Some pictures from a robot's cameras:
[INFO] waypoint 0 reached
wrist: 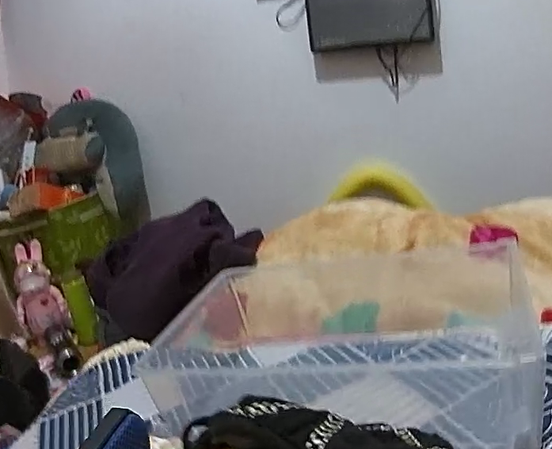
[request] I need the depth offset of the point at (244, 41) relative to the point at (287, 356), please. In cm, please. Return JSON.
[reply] {"result_cm": 122}
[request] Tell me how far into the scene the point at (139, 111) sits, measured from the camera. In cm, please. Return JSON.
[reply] {"result_cm": 185}
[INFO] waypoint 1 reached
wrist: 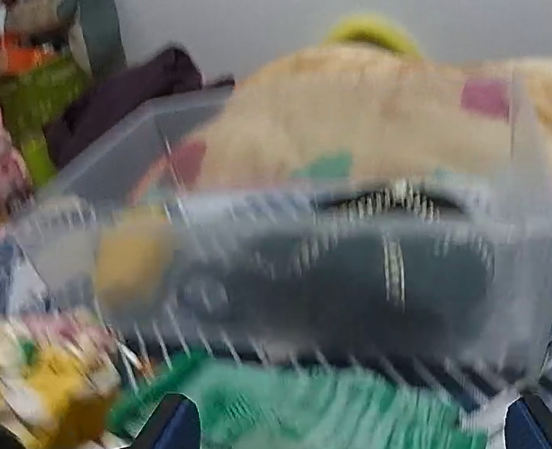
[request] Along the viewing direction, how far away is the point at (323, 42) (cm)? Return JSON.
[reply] {"result_cm": 149}
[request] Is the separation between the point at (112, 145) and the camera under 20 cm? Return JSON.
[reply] {"result": false}
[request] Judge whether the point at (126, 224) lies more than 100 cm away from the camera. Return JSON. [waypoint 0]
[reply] {"result": true}
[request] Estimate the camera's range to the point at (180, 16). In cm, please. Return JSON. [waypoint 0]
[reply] {"result_cm": 168}
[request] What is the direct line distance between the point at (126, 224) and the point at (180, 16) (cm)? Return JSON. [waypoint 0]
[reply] {"result_cm": 80}
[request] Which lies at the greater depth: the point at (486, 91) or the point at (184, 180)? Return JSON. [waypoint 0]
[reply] {"result": "point at (184, 180)"}
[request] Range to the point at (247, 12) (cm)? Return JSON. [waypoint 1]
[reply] {"result_cm": 151}
